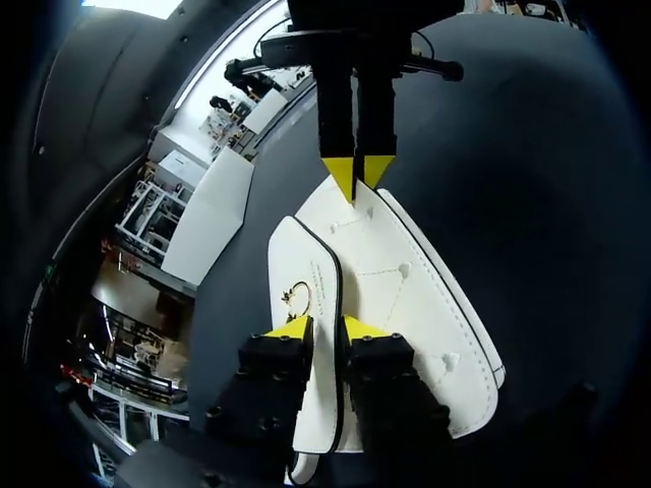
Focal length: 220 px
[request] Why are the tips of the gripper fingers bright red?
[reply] They aren't red; the fingertips are yellow.
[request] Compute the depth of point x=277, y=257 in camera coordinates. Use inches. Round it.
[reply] 8
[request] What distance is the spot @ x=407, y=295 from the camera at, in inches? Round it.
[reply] 4
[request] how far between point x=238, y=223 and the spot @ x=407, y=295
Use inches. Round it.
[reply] 19
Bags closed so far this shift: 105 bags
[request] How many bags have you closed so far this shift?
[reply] 105 bags
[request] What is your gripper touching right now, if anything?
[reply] The flap of a white bag
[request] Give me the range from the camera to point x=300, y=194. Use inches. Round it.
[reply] 14
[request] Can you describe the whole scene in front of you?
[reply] A white bag with stitched edges and a gold-coloured clasp lies on a dark surface. Black grippers with yellow tips are at the bag, one from below and another from above. Off to the left is a cluttered room with shelving frames, white panels and a bright light.
